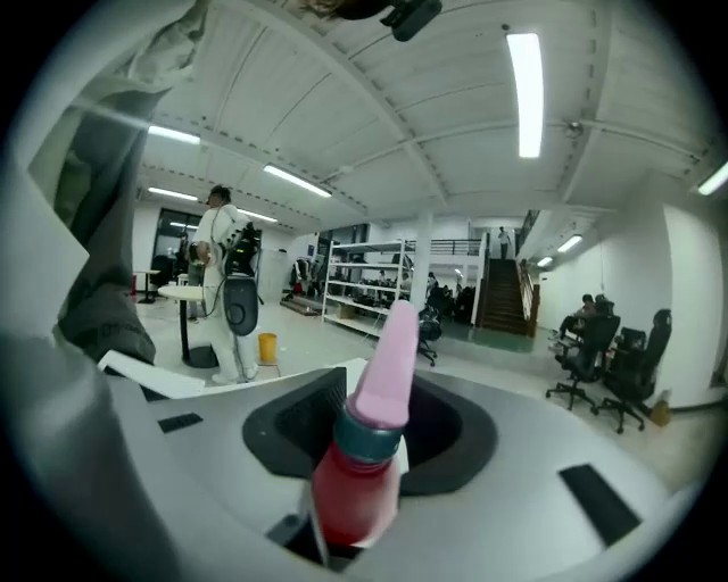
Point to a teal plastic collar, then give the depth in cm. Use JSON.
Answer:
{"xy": [364, 435], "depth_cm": 5.3}

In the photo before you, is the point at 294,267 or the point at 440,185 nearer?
the point at 440,185

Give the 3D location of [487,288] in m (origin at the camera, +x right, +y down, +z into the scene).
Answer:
(3.024, 0.042, 3.857)

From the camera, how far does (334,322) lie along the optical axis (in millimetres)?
3824

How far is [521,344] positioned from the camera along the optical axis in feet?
7.93

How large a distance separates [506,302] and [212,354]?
530.8 centimetres

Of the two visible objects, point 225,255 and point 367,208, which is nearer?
point 225,255

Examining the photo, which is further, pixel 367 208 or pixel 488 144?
pixel 367 208

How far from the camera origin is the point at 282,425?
4.4 cm

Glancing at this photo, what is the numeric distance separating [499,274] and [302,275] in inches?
225.76

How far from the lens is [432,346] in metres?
2.88

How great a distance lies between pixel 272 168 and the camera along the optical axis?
6.397 ft

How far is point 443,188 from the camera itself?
240.0 cm

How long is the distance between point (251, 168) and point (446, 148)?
3.01 meters

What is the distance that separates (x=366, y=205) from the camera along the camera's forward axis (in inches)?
140.55

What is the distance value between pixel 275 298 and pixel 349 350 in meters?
3.62

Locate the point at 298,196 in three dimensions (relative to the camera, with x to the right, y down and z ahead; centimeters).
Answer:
(-152.0, -199.5, 340.2)

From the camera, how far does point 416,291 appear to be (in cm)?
297.6
